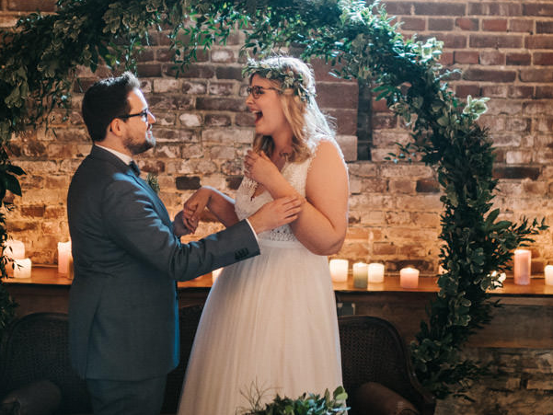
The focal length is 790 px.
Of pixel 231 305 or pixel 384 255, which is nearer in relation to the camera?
pixel 231 305

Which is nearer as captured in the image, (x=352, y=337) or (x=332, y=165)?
(x=332, y=165)

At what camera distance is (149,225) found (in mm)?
2615

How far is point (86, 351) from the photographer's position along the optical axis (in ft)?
8.86

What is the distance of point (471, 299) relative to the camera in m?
3.41

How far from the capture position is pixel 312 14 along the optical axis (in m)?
3.27

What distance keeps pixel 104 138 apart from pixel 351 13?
118 cm

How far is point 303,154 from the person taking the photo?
9.78ft

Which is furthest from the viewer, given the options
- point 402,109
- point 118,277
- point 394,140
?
point 394,140

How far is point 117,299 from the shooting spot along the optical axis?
2683 millimetres

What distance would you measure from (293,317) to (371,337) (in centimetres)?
92

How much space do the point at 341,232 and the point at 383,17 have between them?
3.28 ft

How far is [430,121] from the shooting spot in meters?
3.34

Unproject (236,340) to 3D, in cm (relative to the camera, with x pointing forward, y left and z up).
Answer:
(293, 15, -49)

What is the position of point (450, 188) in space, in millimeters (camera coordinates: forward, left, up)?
(3371, -720, 81)

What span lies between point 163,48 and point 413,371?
79.9 inches

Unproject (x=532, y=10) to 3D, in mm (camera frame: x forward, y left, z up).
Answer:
(4155, -1300, 1006)

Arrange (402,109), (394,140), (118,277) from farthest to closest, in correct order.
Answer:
(394,140)
(402,109)
(118,277)

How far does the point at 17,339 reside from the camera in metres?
3.55

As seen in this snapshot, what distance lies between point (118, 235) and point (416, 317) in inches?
72.2

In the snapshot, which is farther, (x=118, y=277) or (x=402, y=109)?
(x=402, y=109)

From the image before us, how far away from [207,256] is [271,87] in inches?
28.6

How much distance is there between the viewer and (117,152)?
2735 mm
